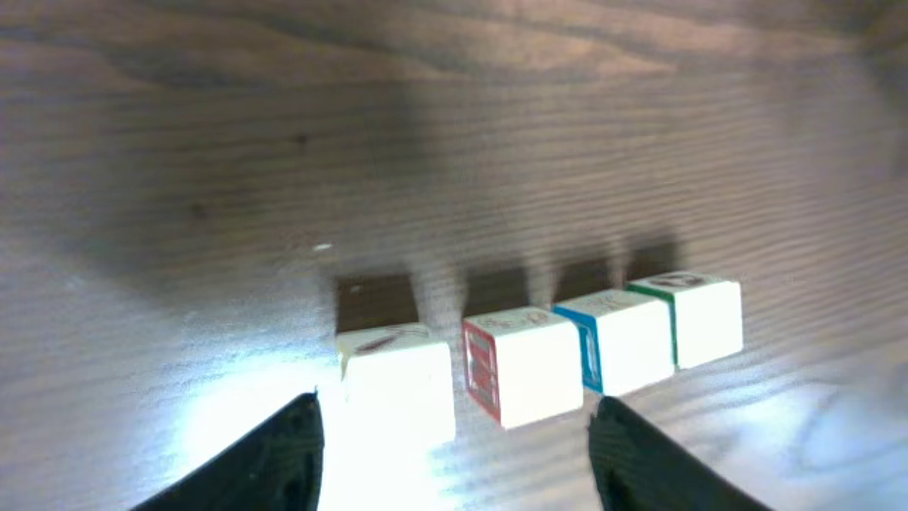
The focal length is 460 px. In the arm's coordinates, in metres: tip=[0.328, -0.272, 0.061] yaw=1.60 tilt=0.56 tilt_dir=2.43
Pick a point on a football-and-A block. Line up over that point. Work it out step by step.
Football-and-A block: pixel (395, 359)
Going straight down, the gripper lands at: (401, 368)
Offset right in the image ≈ -0.002 m
Offset up in the image ≈ 0.003 m
Image right, in the arm's axes = (cos(yaw), sin(yaw)) = (cos(1.60), sin(1.60)) = (-0.029, 1.000)
Image up, in the arm's axes = (-sin(yaw), cos(yaw)) = (-1.000, -0.029)
Move = offset right × image right + offset up × image up = -0.002 × (-0.029, 1.000) + 0.003 × (-1.000, -0.029) = (-0.003, -0.002) m
Target = tip + move = (0.328, -0.272) + (-0.003, -0.002) = (0.325, -0.274) m
Length of the move = √((-0.003)² + (-0.002)²) = 0.004 m
Lined up before moving (within 0.02 m)? 0.004 < 0.02, so yes
